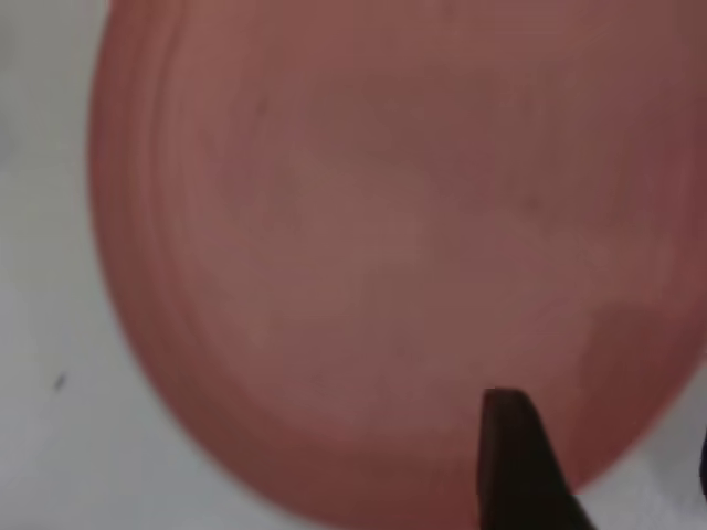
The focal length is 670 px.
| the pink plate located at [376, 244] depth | 7.9 in |
